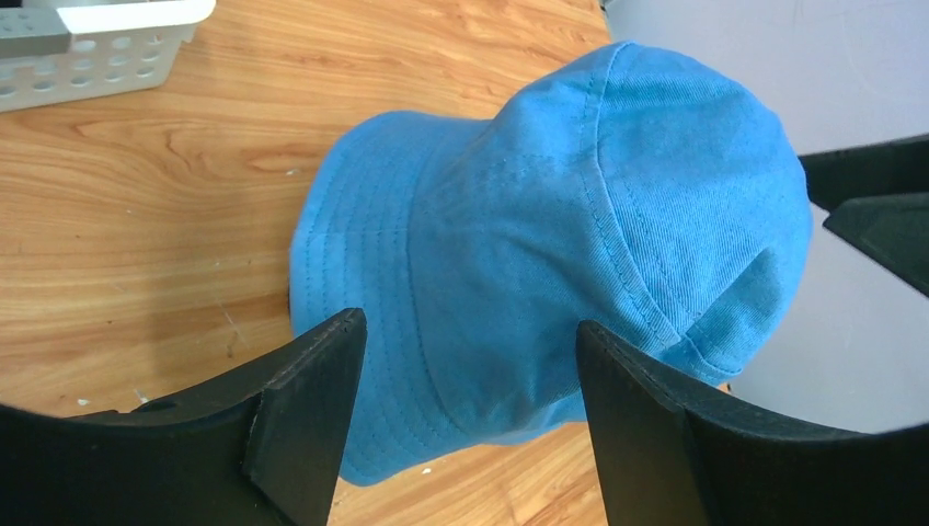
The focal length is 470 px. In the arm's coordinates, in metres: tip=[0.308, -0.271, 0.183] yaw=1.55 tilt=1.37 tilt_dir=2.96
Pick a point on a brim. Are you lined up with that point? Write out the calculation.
Brim: pixel (350, 258)
Spot straight below the gripper: (424, 343)
Gap right in the picture ≈ -0.023 m
Gap up in the picture ≈ 0.035 m
Picture right, in the arm's axes = (cos(yaw), sin(yaw)) = (cos(1.55), sin(1.55)) = (0.021, 1.000)
Picture up, in the arm's axes = (-sin(yaw), cos(yaw)) = (-1.000, 0.021)
Move = gap right · picture right + gap up · picture up = -0.023 · (0.021, 1.000) + 0.035 · (-1.000, 0.021) = (-0.035, -0.022) m
Target = tip + move = (0.308, -0.271) + (-0.035, -0.022) = (0.273, -0.293) m
Distance to move = √((-0.035)² + (-0.022)²) = 0.041 m
Lined up (within 0.02 m)? 0.041 ≥ 0.02, so no
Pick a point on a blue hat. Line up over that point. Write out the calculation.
Blue hat: pixel (605, 207)
Spot straight below the gripper: (424, 343)
Gap right in the picture ≈ 0.015 m
Gap up in the picture ≈ 0.029 m
Picture right, in the arm's axes = (cos(yaw), sin(yaw)) = (cos(1.55), sin(1.55)) = (0.021, 1.000)
Picture up, in the arm's axes = (-sin(yaw), cos(yaw)) = (-1.000, 0.021)
Move = gap right · picture right + gap up · picture up = 0.015 · (0.021, 1.000) + 0.029 · (-1.000, 0.021) = (-0.029, 0.016) m
Target = tip + move = (0.308, -0.271) + (-0.029, 0.016) = (0.279, -0.255) m
Distance to move = √((-0.029)² + 0.016²) = 0.033 m
Lined up to begin with (within 0.02 m)? 0.033 ≥ 0.02, so no
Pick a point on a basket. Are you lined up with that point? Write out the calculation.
Basket: pixel (82, 52)
Spot straight below the gripper: (424, 343)
Gap right in the picture ≈ -0.135 m
Gap up in the picture ≈ 0.121 m
Picture right, in the arm's axes = (cos(yaw), sin(yaw)) = (cos(1.55), sin(1.55)) = (0.021, 1.000)
Picture up, in the arm's axes = (-sin(yaw), cos(yaw)) = (-1.000, 0.021)
Move = gap right · picture right + gap up · picture up = -0.135 · (0.021, 1.000) + 0.121 · (-1.000, 0.021) = (-0.124, -0.132) m
Target = tip + move = (0.308, -0.271) + (-0.124, -0.132) = (0.184, -0.403) m
Distance to move = √((-0.124)² + (-0.132)²) = 0.181 m
Lined up (within 0.02 m)? 0.181 ≥ 0.02, so no
